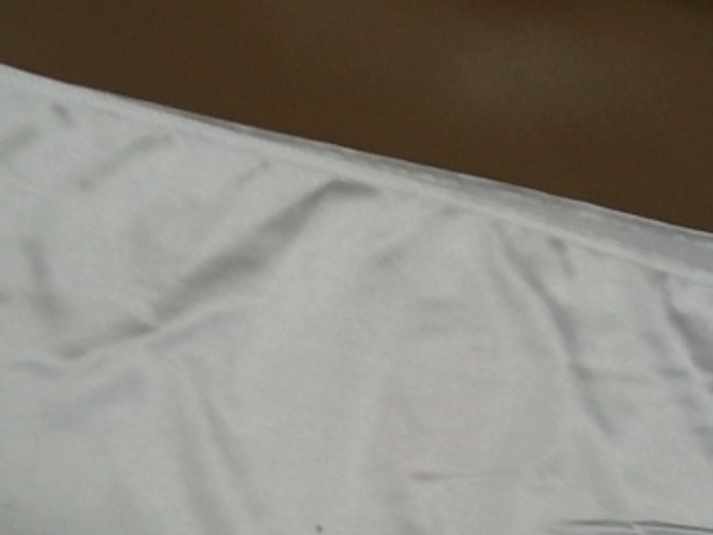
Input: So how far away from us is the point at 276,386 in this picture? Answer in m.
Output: 0.412 m.
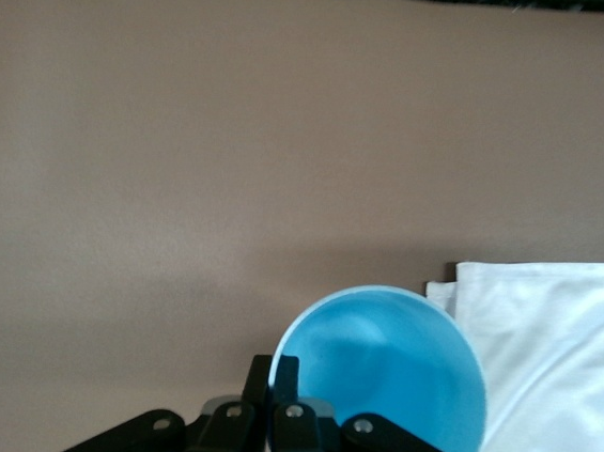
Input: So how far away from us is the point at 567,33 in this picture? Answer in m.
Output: 0.309 m.
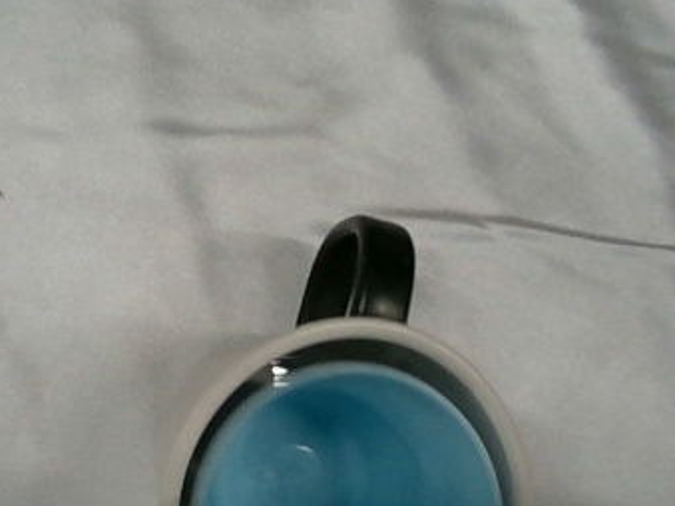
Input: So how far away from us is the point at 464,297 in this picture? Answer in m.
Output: 0.291 m.
